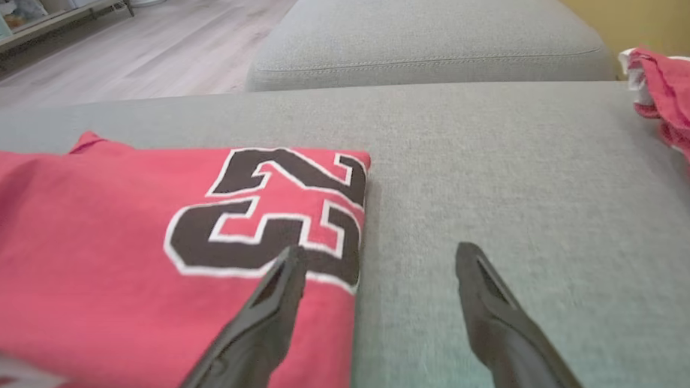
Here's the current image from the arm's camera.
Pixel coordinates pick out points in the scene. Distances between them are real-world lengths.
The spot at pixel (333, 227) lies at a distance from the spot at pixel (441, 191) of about 3.2 inches.
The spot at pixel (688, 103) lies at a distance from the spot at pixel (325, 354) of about 9.0 inches.
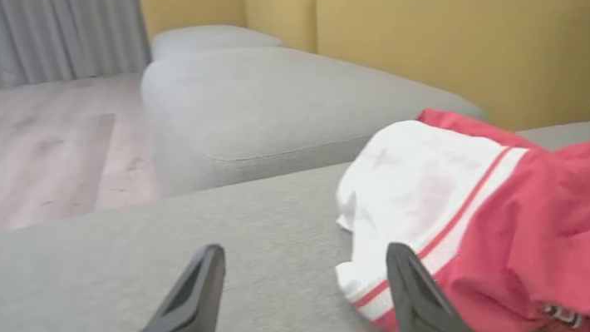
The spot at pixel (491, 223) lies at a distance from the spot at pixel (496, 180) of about 0.9 inches.
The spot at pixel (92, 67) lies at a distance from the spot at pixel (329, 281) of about 145.0 inches.
